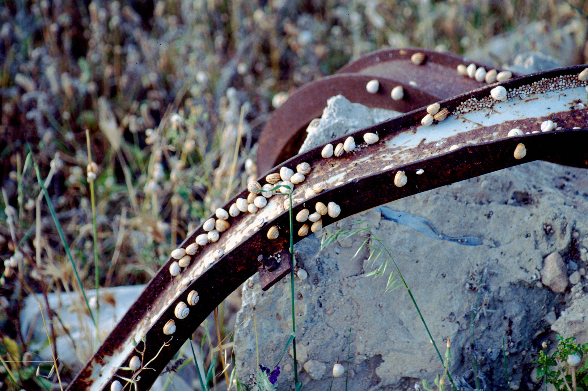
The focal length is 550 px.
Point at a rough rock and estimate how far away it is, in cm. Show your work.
Pixel: (554, 273)
Endpoints: (551, 253), (558, 293)
Span in pixels = sqrt((558 - 551)**2 + (293 - 253)**2) = 41 px
Real span ~ 5.0 cm
Distance from the camera = focal length * real span / span in pixels = 550 * 5.0 / 41 = 67.1 cm
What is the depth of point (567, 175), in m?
0.769
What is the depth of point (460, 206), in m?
0.720
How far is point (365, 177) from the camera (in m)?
0.589
